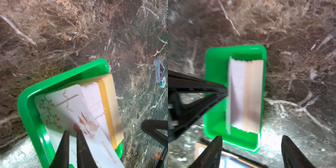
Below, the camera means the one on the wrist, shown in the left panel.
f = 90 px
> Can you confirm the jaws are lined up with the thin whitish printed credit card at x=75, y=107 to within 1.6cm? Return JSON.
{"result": false}
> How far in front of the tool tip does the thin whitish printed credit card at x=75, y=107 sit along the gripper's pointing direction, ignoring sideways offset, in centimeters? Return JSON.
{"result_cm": 0.6}
